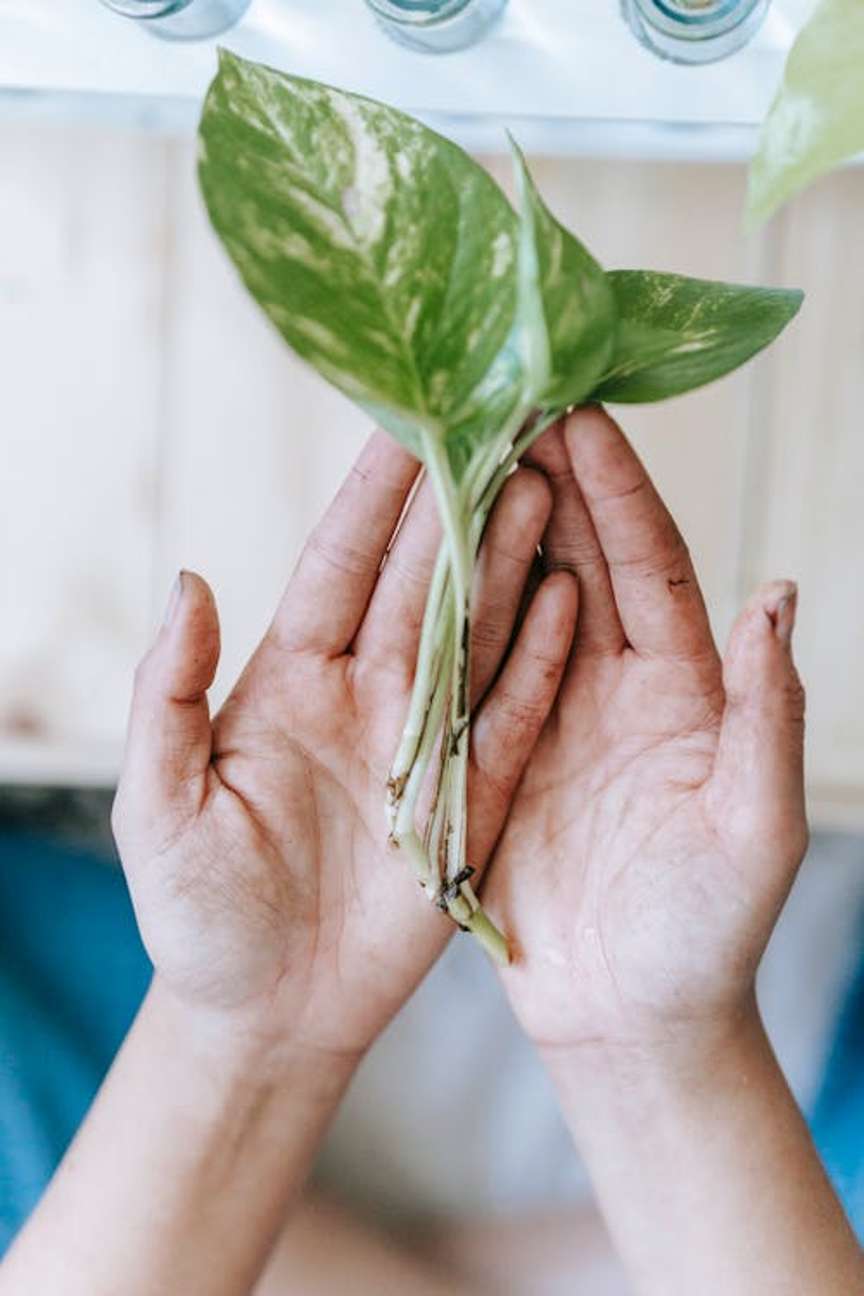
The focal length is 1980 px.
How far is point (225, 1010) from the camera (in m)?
0.712
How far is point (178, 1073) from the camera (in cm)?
73.5
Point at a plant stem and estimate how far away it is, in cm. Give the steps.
Pixel: (460, 650)
Endpoints: (436, 439), (460, 871)
Apparent size = √((460 - 436)² + (871 - 439)²) = 433 px
Physical size ≈ 12.5 cm
Distance from the camera = focal length × physical size / apparent size = 1980 × 12.5 / 433 = 57.2 cm
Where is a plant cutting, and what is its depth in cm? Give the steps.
Pixel: (441, 356)
Endpoints: (386, 108), (503, 958)
Apparent size = √((503 - 386)² + (958 - 108)²) = 858 px
Physical size ≈ 23.1 cm
Distance from the camera = focal length × physical size / apparent size = 1980 × 23.1 / 858 = 53.3 cm
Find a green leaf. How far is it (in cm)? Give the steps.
Pixel: (368, 247)
Endpoints: (220, 57), (496, 410)
Apparent size = √((496 - 220)² + (410 - 57)²) = 448 px
Physical size ≈ 12.0 cm
Distance from the camera = focal length × physical size / apparent size = 1980 × 12.0 / 448 = 53.0 cm
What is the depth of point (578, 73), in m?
0.610
